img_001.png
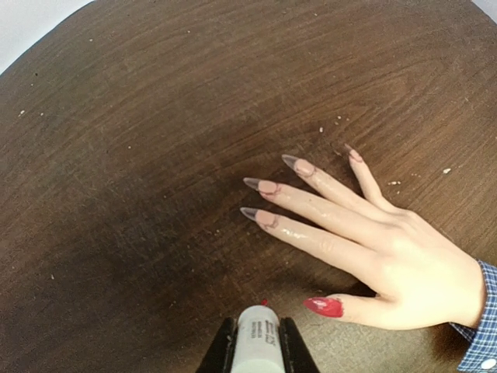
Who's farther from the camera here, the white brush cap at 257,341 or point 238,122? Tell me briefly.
Probably point 238,122.
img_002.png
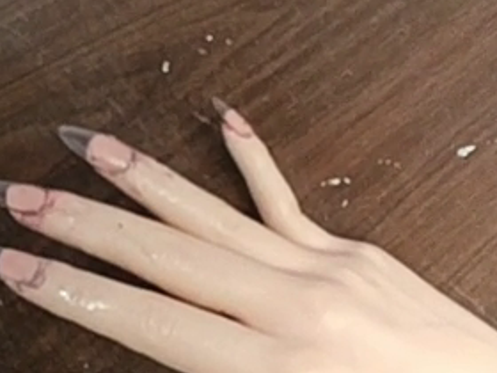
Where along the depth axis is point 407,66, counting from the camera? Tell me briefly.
24.4cm, roughly.
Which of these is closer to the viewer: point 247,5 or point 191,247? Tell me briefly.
Point 191,247 is closer to the camera.
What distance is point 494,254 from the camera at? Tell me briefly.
Looks like 22.5cm.
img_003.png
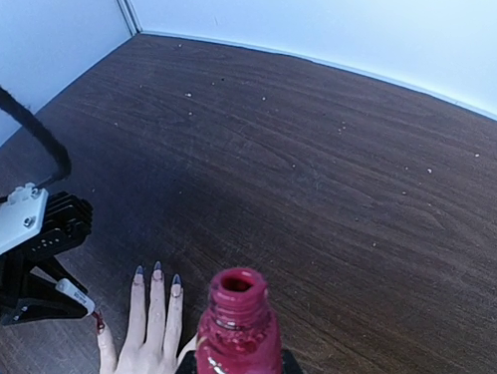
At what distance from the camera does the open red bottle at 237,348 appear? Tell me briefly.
The camera is 6.4cm from the open red bottle at 237,348.
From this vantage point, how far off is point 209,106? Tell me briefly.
Its depth is about 54.9cm.
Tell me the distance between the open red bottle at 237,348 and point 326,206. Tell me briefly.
Best guess: 34.2cm.
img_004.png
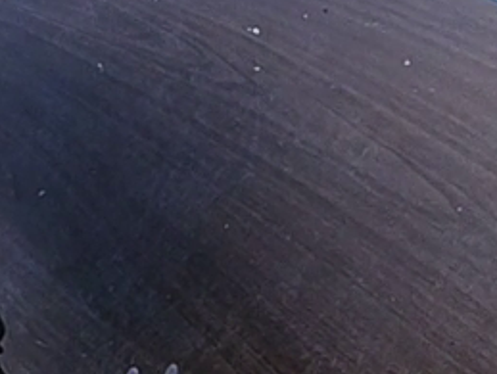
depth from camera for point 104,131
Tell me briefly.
Maybe 50.6cm.
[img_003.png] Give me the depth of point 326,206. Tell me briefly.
Roughly 39.3cm.
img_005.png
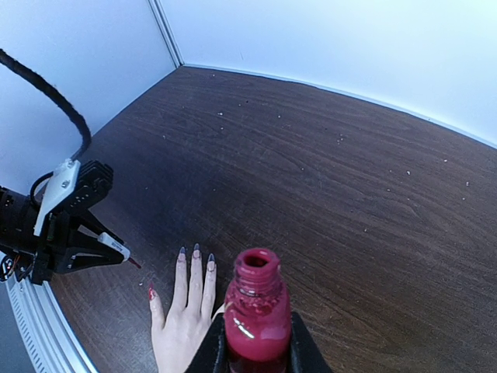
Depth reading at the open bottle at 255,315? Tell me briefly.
6.4cm from the camera.
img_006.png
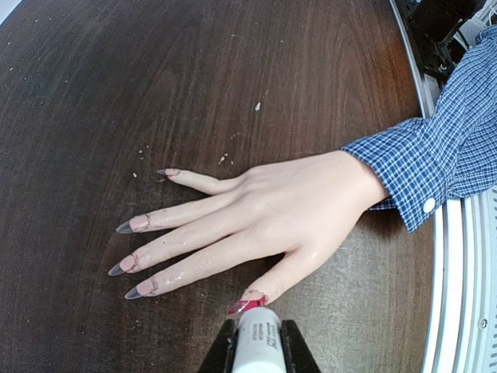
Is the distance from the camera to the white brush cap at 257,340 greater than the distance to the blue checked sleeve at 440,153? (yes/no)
no
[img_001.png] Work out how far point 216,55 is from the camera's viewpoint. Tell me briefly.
The depth is 24.0cm.
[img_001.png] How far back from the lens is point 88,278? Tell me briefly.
18.8cm from the camera.
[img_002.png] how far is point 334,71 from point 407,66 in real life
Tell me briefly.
Somewhere around 3.4cm.
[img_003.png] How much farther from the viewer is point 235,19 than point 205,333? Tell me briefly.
It's 58.6cm farther away.
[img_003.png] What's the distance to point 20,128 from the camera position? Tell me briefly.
I'd estimate 64.3cm.
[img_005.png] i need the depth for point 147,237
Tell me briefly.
41.3cm or so.
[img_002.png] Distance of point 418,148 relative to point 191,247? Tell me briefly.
Best guess: 11.0cm.
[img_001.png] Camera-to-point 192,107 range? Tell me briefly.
I'd estimate 22.4cm.
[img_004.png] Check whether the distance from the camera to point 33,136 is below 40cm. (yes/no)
no
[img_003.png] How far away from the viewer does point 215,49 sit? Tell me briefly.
Around 67.5cm.
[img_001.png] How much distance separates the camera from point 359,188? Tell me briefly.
I'd say 19.5cm.
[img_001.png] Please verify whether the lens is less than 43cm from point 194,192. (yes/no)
yes
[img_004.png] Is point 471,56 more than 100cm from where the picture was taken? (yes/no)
no
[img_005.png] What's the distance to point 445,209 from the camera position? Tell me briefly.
Looks like 32.9cm.
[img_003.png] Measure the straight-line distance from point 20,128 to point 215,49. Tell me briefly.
Close to 48.0cm.
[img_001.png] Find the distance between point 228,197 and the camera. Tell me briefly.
The depth is 20.0cm.
